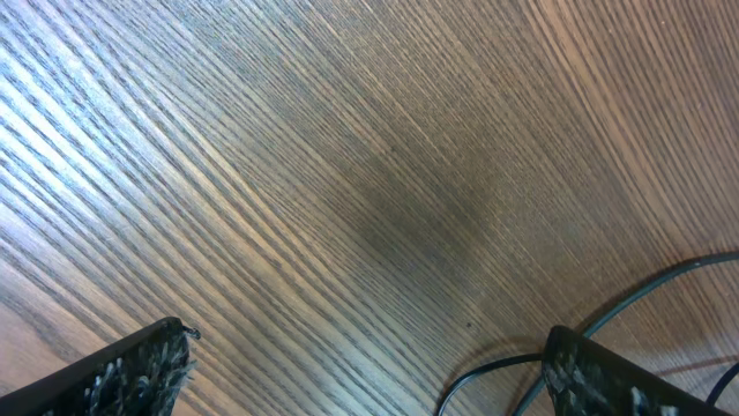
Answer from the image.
Operator: In this picture, how far from the camera is point x=530, y=67? Answer in a sentence.
Robot: Relative to the camera, point x=530, y=67 sits at a depth of 0.144 meters.
Operator: In this picture, how far from the camera is point x=27, y=47? Answer in a sentence.
Robot: Relative to the camera, point x=27, y=47 sits at a depth of 0.124 meters.
Operator: In this picture, how far from the camera is point x=616, y=327? Answer in a sentence.
Robot: Relative to the camera, point x=616, y=327 sits at a depth of 0.193 meters.
Operator: In this picture, how far from the camera is point x=335, y=39? Answer in a sentence.
Robot: Relative to the camera, point x=335, y=39 sits at a depth of 0.133 meters.
